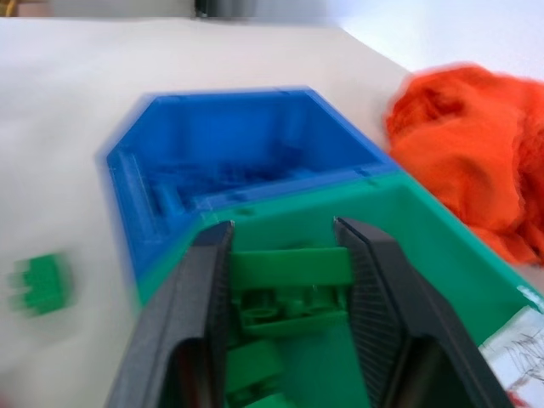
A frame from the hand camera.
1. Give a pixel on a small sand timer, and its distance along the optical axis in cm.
small sand timer not visible
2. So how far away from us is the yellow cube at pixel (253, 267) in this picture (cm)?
not in this picture
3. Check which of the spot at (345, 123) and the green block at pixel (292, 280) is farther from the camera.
the spot at (345, 123)
